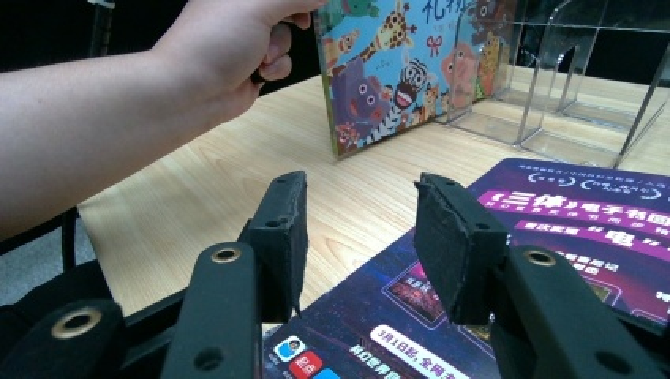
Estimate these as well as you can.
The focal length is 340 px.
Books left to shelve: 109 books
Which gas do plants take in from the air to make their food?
Carbon dioxide
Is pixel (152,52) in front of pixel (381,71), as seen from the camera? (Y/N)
Y
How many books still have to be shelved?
There are 109 books left to shelve.
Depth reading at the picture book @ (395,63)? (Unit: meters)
0.346
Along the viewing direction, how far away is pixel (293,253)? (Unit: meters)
0.080
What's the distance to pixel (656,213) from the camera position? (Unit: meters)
0.189
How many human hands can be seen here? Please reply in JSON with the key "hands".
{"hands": 1}
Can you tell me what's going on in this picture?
An open black gripper reaches over a wooden table with a dark purple printed item on it, while a person's hand is at a colourful book with cartoon animals beside a clear plastic rack.
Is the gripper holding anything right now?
No, its jaws are open with nothing between them.
